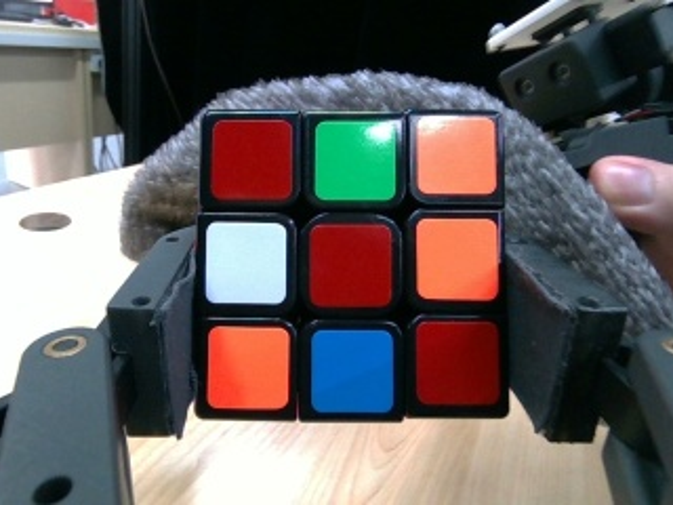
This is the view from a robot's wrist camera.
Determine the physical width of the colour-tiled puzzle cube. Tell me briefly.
The colour-tiled puzzle cube has a width of 0.060 metres.

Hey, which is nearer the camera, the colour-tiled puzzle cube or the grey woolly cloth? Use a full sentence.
Of the colour-tiled puzzle cube and the grey woolly cloth, the lower depth value goes to the colour-tiled puzzle cube.

